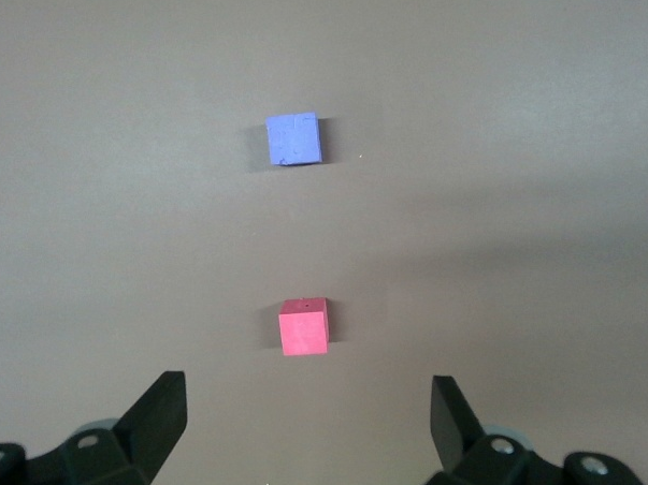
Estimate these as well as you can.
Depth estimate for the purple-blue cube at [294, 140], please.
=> 0.511 meters
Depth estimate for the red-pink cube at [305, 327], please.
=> 0.553 meters
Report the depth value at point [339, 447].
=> 0.646 meters
